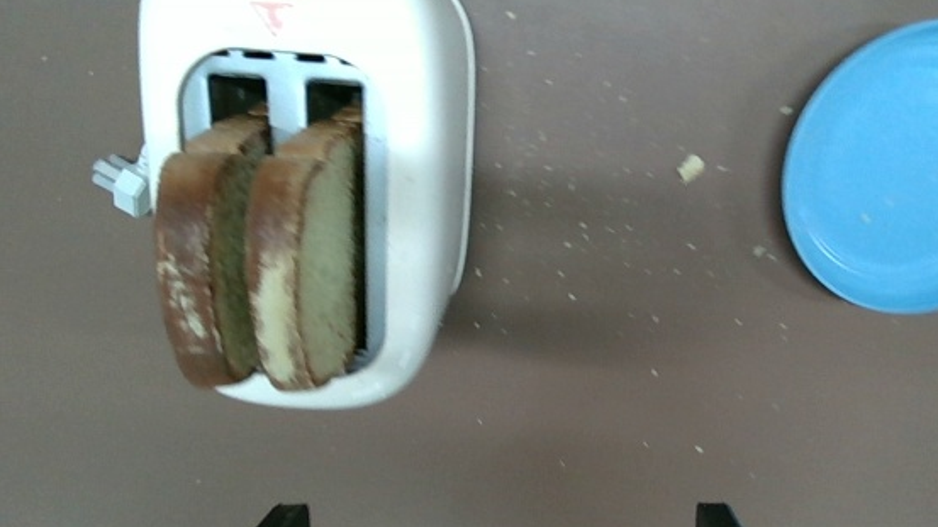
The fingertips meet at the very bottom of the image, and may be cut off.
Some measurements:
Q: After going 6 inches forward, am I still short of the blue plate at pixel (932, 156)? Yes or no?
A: Yes.
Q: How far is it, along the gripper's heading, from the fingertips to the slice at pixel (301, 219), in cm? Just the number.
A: 7.9
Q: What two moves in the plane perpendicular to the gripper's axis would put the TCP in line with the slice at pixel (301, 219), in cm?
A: left: 7.8, then up: 7.4
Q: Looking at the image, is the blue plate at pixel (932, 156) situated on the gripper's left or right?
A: right
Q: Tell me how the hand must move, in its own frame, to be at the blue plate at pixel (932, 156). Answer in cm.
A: right: 27.7, then up: 11.5, then forward: 29.9
